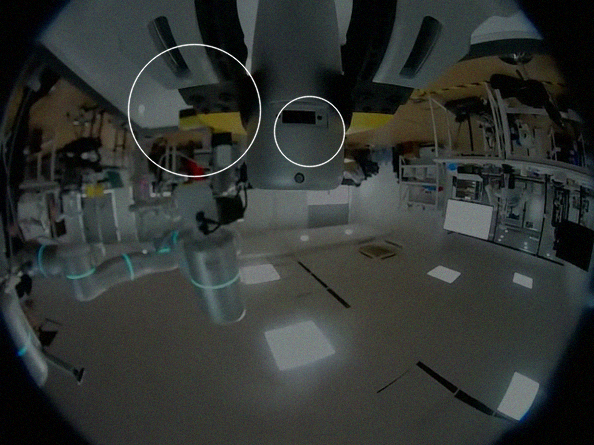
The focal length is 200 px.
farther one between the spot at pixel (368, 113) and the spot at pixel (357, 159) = spot at pixel (357, 159)
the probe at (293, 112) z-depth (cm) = 7.7
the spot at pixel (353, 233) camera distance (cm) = 527.1
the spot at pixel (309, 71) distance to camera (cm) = 7.1
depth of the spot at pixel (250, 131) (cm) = 8.4
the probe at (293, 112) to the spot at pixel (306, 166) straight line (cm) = 2.5
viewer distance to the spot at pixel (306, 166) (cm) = 8.1
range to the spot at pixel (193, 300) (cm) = 250.0
